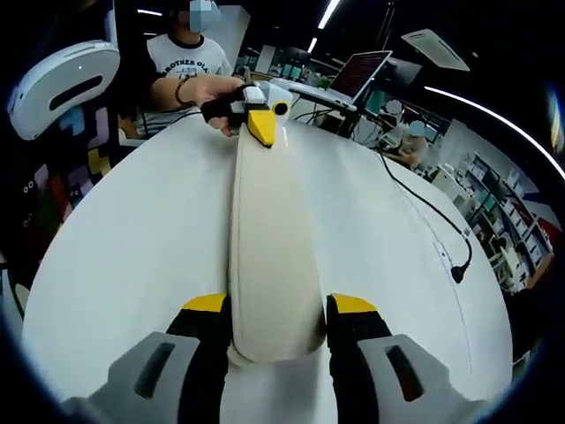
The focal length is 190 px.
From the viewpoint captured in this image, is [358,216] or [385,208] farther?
[385,208]

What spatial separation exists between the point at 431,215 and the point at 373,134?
5.520ft

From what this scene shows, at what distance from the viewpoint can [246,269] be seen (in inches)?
4.14

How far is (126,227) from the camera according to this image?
0.134 metres

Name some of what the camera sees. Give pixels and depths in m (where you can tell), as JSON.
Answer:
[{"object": "plug", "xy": [455, 269]}, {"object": "white table", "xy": [132, 247], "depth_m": 0.124}, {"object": "long cream cutlery case", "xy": [274, 238], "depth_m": 0.122}, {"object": "white T-shirt", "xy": [181, 53]}, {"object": "laptop", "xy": [358, 74], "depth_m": 0.471}]

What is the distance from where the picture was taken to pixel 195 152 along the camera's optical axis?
257mm

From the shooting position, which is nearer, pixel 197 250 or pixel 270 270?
pixel 270 270

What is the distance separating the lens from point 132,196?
0.527 feet

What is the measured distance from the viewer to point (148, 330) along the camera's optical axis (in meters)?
0.085

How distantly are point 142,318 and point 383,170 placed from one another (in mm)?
600

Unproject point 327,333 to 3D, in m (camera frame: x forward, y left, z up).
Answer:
(0.093, -0.028, -0.074)

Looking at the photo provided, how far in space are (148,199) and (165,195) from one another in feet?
0.067

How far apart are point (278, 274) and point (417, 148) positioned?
7.156 ft

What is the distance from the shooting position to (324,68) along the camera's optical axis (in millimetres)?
3934

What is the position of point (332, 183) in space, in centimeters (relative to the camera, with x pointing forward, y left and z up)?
(30.7, -8.9, 4.9)

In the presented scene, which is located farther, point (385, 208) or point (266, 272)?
point (385, 208)

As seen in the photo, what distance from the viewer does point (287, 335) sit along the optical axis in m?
0.089

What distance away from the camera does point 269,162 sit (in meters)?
0.165
